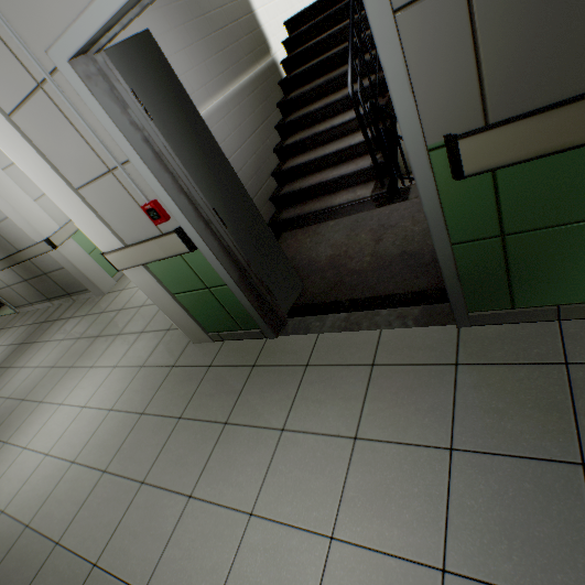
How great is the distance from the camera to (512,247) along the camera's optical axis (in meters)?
1.69

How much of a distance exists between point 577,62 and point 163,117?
2038 millimetres

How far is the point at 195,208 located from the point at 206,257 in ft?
1.08

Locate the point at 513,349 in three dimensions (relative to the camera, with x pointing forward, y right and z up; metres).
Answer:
(1.86, 1.20, -0.31)

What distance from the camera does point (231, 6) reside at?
14.2ft

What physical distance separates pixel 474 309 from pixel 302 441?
4.19ft

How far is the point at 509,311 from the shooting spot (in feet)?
6.36

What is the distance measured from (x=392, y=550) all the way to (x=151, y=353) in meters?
3.03

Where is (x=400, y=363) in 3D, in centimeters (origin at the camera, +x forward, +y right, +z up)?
(215, 67, -44)

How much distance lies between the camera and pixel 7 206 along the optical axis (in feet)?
16.6

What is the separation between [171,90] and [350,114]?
8.08ft

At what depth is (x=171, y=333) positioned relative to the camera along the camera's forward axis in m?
3.85

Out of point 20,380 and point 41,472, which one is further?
point 20,380

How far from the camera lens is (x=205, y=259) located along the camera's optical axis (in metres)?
2.54

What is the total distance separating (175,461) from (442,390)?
1.85 metres

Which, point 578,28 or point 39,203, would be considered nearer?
point 578,28

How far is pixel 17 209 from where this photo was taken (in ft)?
16.7

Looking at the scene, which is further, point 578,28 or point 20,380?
point 20,380

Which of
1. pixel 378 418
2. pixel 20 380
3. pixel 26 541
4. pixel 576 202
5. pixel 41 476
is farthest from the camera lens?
pixel 20 380

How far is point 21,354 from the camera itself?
18.9 feet

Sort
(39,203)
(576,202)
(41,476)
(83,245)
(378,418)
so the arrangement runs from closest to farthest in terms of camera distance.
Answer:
(576,202)
(378,418)
(41,476)
(39,203)
(83,245)

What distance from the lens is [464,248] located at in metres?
1.78

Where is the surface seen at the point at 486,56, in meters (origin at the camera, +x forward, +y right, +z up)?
(1.26, 0.67, 0.81)
